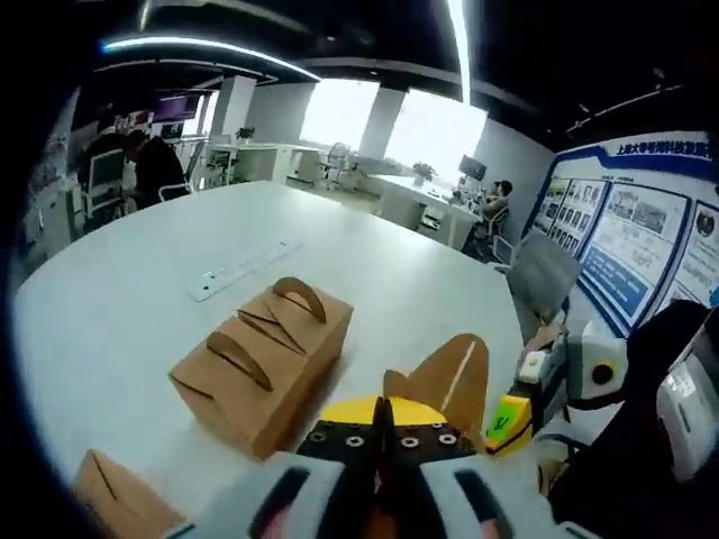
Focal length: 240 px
| the spot at pixel (558, 341) z-depth | 17.2 cm |
| the spot at pixel (557, 231) camera range | 237.8 cm |
| the spot at pixel (348, 208) camera depth | 89.7 cm |
| camera range to the spot at pixel (566, 348) | 17.3 cm |
| the spot at pixel (492, 377) range from camera | 35.4 cm |
